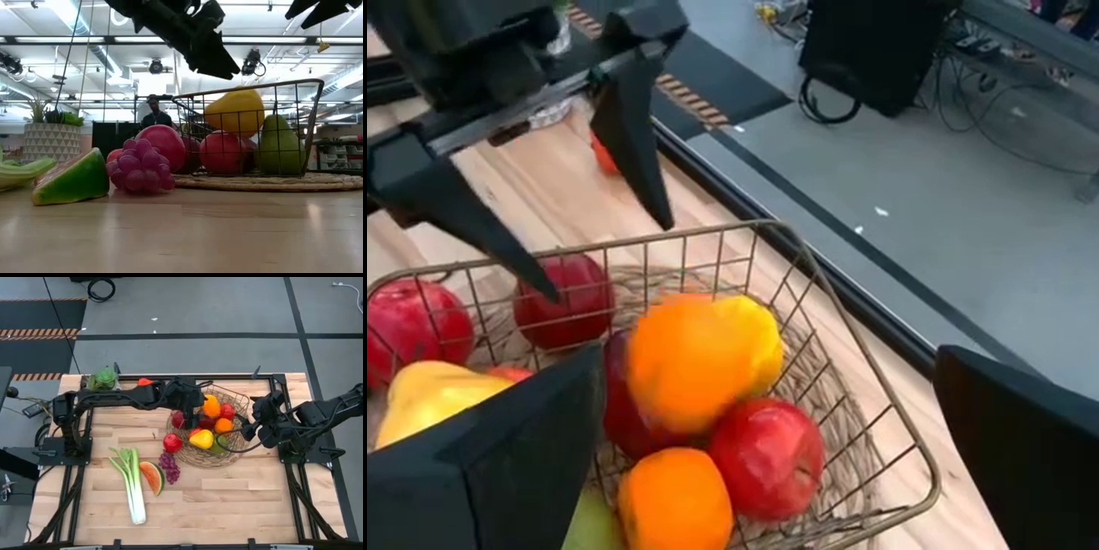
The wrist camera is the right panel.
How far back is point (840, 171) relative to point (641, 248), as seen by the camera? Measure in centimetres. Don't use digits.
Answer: One hundred fifty-two centimetres.
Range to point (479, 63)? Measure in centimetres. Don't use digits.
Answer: Twenty centimetres.
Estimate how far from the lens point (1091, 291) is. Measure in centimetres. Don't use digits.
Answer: One hundred eighty-two centimetres.
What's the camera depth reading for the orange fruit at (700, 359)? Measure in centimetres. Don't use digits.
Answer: Thirty-three centimetres.
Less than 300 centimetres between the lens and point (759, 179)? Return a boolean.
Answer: True
